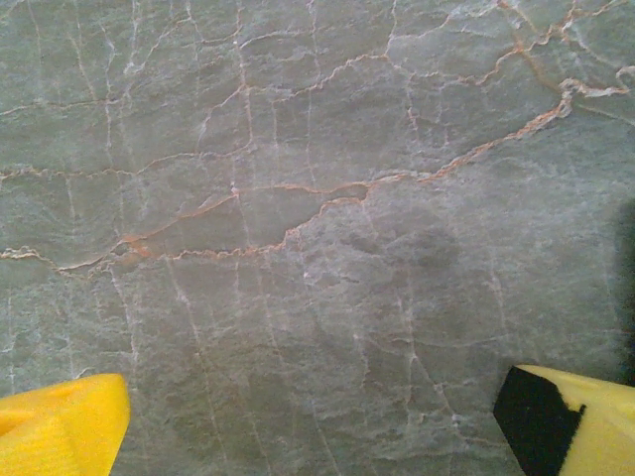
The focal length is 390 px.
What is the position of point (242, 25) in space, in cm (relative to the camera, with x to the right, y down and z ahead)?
(-2.1, -6.3, 11.5)

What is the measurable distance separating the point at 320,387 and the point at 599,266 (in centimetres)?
7.3

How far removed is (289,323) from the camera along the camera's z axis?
0.104 metres

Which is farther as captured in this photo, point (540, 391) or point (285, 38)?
point (285, 38)

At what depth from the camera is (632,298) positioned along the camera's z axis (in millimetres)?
88

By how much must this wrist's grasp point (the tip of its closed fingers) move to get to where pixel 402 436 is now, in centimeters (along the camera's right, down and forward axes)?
(2.1, 1.4, 0.2)

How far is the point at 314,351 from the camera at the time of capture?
102 mm

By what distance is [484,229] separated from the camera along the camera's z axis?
96 mm

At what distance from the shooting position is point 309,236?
0.345ft

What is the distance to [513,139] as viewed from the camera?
0.316ft

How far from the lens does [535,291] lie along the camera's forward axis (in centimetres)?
9.2

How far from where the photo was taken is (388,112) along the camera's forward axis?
0.339ft

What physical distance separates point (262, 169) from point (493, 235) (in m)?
0.063

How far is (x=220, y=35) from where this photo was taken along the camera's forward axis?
0.116 metres

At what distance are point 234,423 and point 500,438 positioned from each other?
0.219 feet

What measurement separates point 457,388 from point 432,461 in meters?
0.019

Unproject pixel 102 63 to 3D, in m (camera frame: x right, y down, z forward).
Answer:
(-0.068, -0.056, 0.125)

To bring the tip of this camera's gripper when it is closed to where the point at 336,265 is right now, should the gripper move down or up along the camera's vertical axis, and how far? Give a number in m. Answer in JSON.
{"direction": "up", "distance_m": 0.028}

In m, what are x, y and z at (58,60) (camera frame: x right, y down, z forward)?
(-0.085, -0.059, 0.129)

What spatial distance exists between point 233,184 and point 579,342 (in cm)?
9.5

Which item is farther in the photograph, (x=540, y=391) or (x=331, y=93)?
(x=331, y=93)

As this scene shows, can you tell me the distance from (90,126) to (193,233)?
0.169 ft

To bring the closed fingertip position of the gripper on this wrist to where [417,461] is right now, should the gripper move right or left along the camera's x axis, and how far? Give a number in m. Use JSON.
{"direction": "right", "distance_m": 0.024}

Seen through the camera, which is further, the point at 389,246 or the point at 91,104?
the point at 91,104

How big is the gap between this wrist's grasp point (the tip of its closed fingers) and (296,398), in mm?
12
